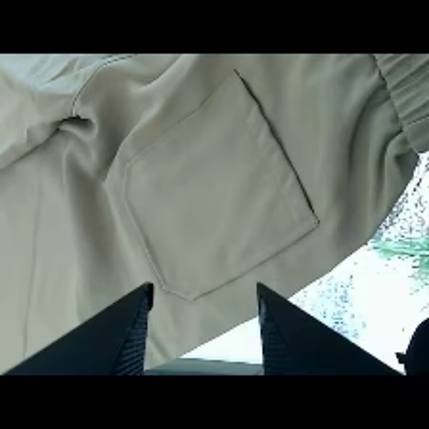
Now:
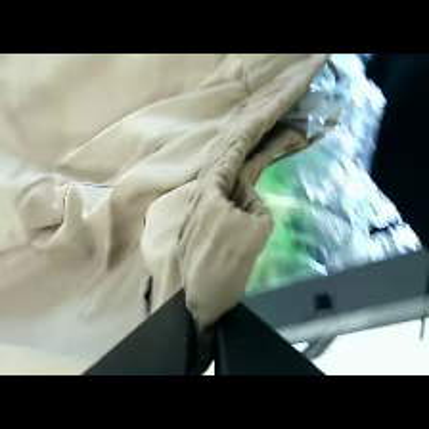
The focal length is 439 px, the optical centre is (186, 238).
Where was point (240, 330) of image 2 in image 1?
on the gripper
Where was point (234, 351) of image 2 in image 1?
on the gripper
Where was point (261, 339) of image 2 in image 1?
on the gripper
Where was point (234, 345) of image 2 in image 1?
on the gripper
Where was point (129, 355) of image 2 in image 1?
on the gripper
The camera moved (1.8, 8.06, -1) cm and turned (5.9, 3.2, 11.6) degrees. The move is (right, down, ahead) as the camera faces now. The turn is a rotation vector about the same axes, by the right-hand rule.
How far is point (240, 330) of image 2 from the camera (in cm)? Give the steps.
In image 1: it moves with the camera, so can't triangulate
Estimated depth ≈ 12.4 cm
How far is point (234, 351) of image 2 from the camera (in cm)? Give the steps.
In image 1: it moves with the camera, so can't triangulate
Estimated depth ≈ 11.3 cm
